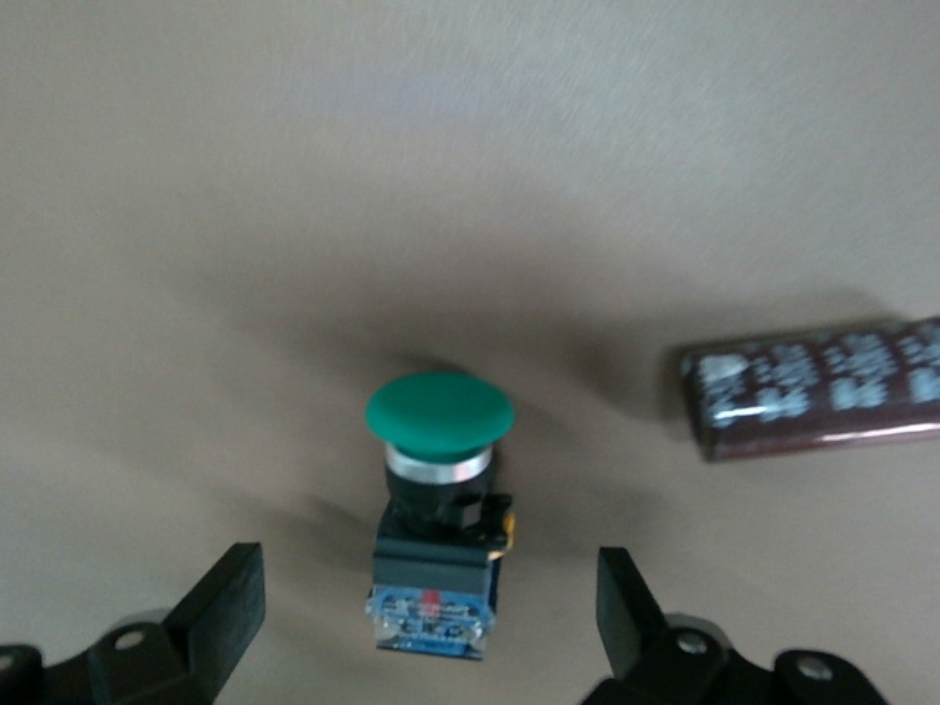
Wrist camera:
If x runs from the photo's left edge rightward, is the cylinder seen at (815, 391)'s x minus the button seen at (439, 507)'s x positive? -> yes
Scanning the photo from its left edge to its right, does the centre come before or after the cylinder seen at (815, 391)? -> before
